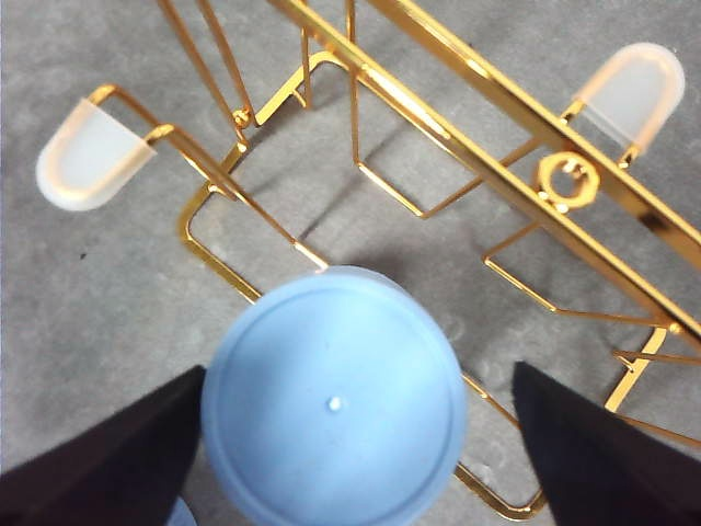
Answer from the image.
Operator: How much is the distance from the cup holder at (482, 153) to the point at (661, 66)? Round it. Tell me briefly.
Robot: Around 7 centimetres, point to point.
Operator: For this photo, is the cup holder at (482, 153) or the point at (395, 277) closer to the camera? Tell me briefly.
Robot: The cup holder at (482, 153) is closer.
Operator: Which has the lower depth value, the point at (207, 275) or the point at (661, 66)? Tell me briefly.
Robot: I'd say the point at (661, 66).
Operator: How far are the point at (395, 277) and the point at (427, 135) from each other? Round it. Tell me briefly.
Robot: I get 8 centimetres.
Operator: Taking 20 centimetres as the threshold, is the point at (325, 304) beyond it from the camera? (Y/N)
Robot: N
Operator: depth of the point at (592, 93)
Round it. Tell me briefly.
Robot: Depth: 12 centimetres.
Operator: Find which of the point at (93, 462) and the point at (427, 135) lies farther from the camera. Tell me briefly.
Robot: The point at (427, 135), it's more distant.
